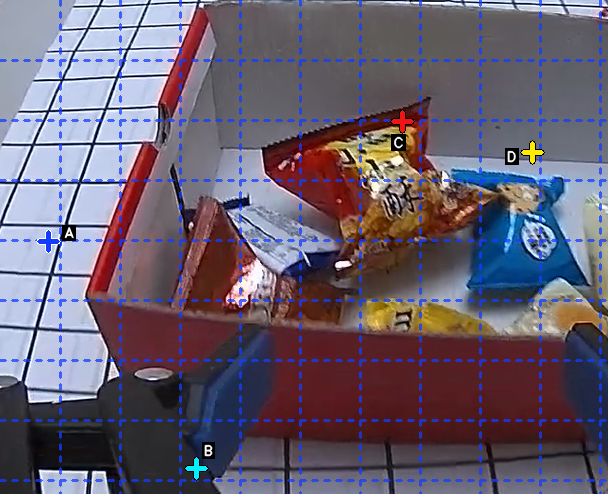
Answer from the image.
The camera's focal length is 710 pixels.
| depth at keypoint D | 441 mm |
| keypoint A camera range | 418 mm |
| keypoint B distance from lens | 80 mm |
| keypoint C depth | 403 mm |
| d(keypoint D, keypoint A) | 313 mm |
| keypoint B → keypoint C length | 344 mm |
